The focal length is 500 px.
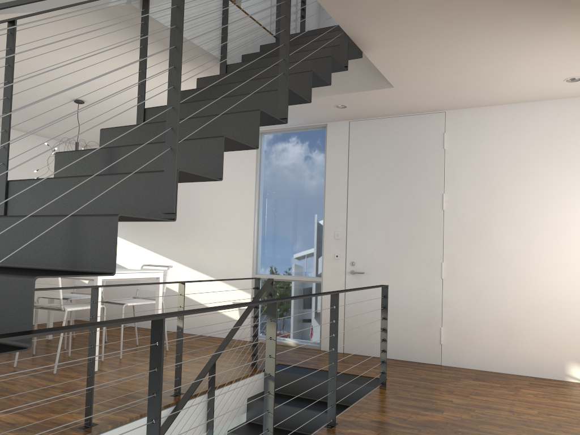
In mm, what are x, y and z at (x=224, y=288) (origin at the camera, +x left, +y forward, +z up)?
(695, 5338, -616)

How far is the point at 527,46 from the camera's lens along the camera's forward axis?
3.02m

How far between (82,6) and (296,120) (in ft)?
8.02

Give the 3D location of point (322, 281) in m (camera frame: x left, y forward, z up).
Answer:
(-0.31, 4.84, -0.49)

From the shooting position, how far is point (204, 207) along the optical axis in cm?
552

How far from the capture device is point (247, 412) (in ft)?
12.2

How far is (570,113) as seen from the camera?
3.94 metres

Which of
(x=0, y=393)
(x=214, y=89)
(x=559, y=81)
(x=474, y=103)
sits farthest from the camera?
(x=474, y=103)

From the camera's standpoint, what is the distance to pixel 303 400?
3.70m

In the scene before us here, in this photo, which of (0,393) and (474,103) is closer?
(0,393)

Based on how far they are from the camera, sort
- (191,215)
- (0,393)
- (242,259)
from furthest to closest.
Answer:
1. (191,215)
2. (242,259)
3. (0,393)

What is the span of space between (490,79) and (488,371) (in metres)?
2.30

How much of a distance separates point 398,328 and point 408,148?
161 centimetres

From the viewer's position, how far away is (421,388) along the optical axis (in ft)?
11.4

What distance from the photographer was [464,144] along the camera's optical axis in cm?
429

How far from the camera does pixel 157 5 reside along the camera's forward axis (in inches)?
112

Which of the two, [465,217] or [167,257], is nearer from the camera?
[465,217]

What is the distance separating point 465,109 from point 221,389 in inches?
119

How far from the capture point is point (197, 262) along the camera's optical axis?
5521 millimetres

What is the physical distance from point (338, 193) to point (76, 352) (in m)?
2.74

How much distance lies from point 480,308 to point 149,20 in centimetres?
327

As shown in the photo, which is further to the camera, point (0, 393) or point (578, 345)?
point (578, 345)

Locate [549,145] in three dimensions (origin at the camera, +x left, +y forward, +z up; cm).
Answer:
(-207, 399, 68)
